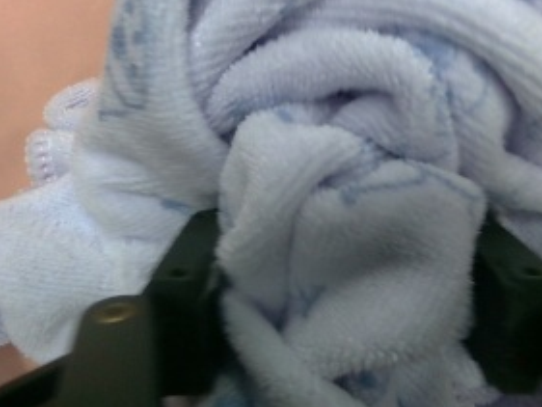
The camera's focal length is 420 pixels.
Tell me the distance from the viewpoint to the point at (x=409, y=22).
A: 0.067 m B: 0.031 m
A
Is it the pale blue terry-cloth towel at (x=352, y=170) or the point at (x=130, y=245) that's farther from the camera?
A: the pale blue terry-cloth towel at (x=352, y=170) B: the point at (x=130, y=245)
B
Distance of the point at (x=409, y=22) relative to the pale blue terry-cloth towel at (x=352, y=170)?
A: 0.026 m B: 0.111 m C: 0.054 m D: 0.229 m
A
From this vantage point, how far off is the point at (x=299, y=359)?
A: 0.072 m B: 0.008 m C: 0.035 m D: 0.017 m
A
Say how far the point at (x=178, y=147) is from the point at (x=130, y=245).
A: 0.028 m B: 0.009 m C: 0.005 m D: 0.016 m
A
